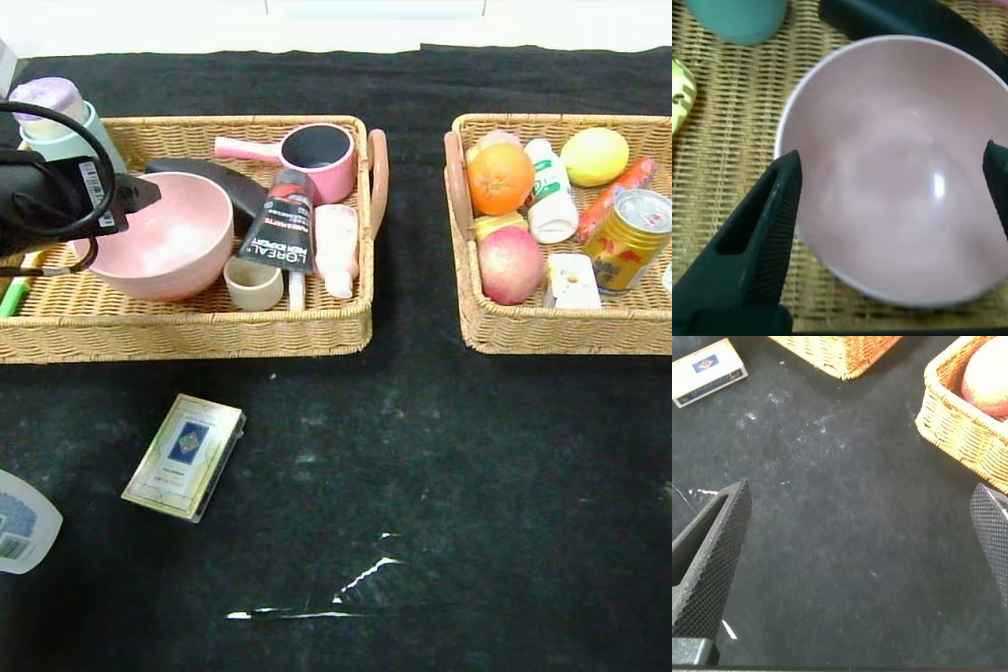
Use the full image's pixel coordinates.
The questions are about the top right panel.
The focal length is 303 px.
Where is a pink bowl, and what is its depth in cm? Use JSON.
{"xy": [901, 168], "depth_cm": 23.9}
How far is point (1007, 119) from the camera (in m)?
0.183
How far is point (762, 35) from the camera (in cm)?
23.4
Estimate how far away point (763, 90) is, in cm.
24.0
